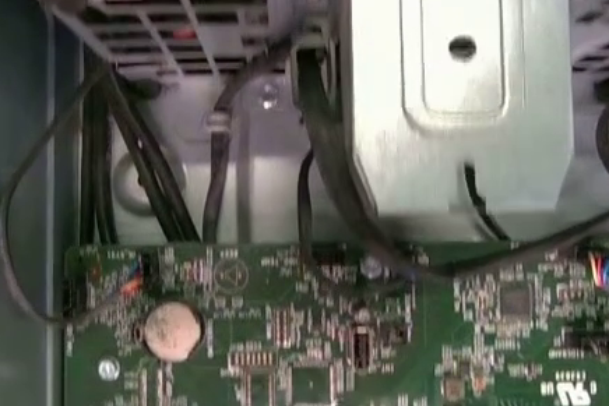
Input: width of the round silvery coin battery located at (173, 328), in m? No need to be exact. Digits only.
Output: 0.02
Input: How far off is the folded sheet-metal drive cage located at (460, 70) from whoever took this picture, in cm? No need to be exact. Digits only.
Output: 12
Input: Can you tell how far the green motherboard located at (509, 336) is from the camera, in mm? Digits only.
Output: 201
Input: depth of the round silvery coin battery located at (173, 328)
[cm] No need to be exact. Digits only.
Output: 19
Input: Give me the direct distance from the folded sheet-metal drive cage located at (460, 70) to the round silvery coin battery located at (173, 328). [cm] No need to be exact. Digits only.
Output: 13
